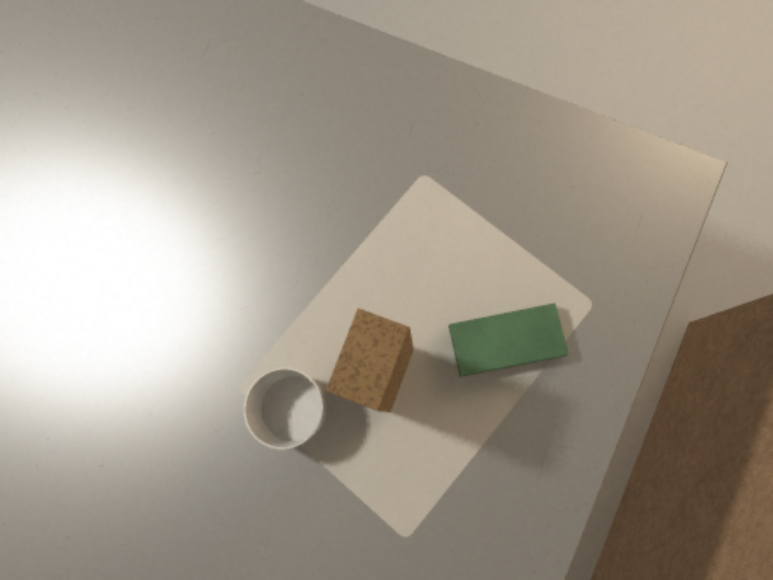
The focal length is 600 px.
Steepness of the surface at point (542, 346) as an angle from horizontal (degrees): 0
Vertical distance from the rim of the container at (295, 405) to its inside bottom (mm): 48
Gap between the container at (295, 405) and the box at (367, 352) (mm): 25
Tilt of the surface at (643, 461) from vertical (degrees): 1
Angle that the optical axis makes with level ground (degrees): 78
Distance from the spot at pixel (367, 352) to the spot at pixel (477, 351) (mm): 197
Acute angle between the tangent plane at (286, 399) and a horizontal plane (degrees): 0
